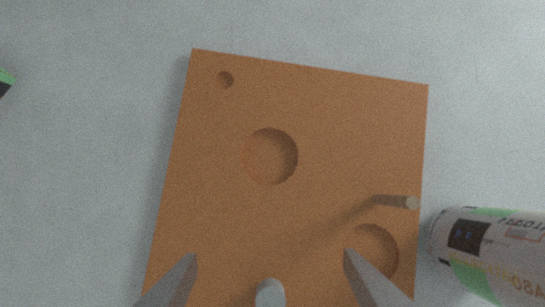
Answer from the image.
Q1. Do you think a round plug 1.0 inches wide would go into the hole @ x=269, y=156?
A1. Yes

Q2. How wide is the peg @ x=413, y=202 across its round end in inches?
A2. 0.3

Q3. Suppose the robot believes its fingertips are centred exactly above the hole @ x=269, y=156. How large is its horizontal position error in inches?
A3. 2.2

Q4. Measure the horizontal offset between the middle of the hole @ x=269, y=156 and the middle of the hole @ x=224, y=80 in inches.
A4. 3.0

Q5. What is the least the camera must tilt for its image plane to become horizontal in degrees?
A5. 8

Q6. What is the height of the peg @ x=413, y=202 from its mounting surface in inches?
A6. 2.1

